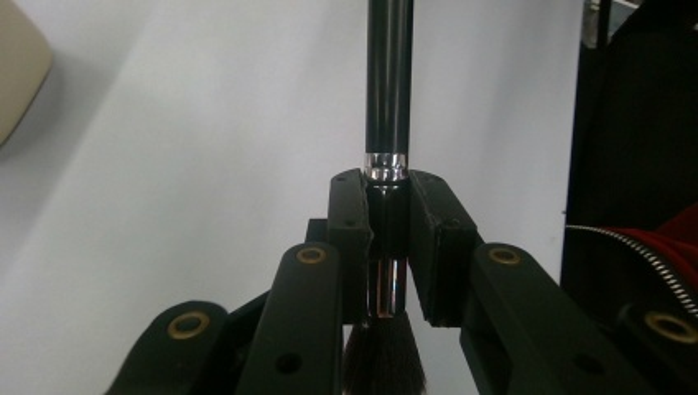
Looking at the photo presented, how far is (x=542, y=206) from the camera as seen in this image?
0.221 meters

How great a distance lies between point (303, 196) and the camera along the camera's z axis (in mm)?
199

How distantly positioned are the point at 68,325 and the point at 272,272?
0.317ft

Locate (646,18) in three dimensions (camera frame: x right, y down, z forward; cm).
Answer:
(22.1, -13.3, 26.4)

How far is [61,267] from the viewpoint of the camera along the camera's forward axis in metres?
0.172

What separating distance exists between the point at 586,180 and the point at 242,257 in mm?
218

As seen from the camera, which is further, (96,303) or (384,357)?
(96,303)

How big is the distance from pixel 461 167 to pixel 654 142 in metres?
0.126

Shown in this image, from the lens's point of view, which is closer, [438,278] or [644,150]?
[438,278]

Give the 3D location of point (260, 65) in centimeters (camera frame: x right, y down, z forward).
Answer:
(-5.3, -8.0, 21.4)

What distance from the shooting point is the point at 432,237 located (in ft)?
0.240

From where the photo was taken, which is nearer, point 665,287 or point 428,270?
point 428,270

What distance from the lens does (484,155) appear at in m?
0.223

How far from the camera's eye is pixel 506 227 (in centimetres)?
21.4

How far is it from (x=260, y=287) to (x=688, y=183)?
25.3 centimetres

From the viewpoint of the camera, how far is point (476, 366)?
69 mm

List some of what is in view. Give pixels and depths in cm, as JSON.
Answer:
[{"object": "brush", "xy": [390, 84], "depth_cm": 7.9}]

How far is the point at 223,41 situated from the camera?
0.214 metres
